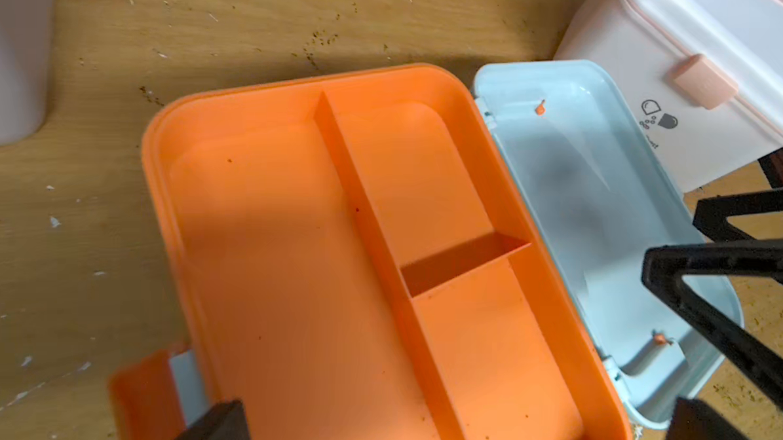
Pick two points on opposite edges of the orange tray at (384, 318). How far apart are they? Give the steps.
Actual size ≈ 15.6 cm
Opposite edges: (202, 376), (558, 274)
Apparent size = √((558 - 202)² + (376 - 274)²) = 370 px
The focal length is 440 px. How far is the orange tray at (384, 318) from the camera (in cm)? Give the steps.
Depth = focal length · actual size / apparent size = 440 · 15.6 / 370 = 18.6 cm
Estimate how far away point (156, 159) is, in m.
0.166
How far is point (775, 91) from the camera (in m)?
0.371
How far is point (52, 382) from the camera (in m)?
0.226
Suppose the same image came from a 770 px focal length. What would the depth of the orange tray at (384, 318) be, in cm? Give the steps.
Depth = focal length · actual size / apparent size = 770 · 15.6 / 370 = 32.5 cm
